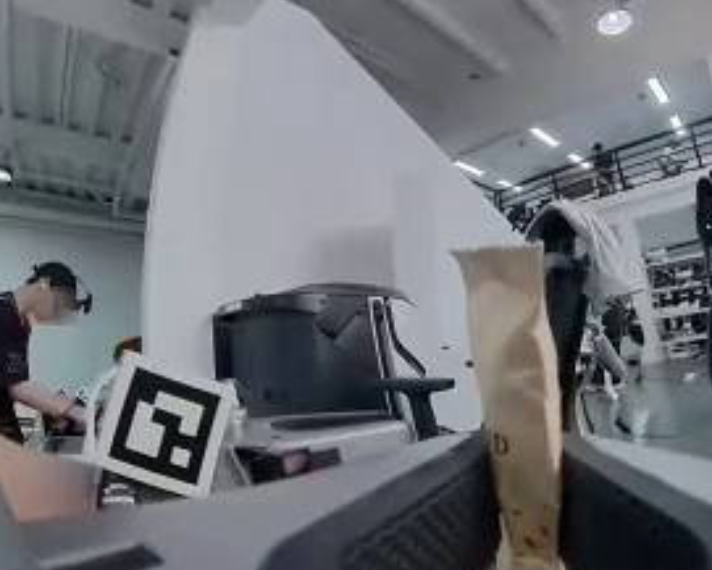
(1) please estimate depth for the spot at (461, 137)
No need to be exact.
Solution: 24 feet
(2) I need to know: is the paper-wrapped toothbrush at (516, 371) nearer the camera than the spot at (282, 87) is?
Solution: Yep
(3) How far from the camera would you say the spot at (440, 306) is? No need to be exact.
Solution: 7 feet
